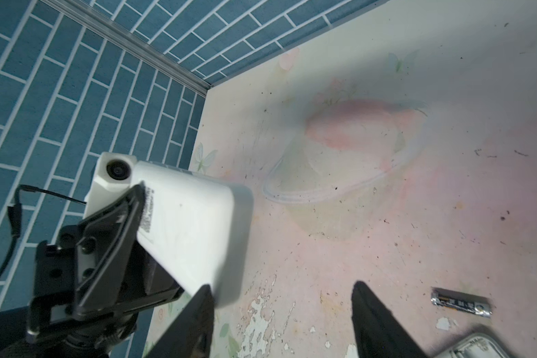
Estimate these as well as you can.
The batteries are to the right of the end effector, true? Return a boolean.
True
The batteries — depth?
8 inches.
how far is the batteries off the gripper line vertically in the hand cam
5 inches down.
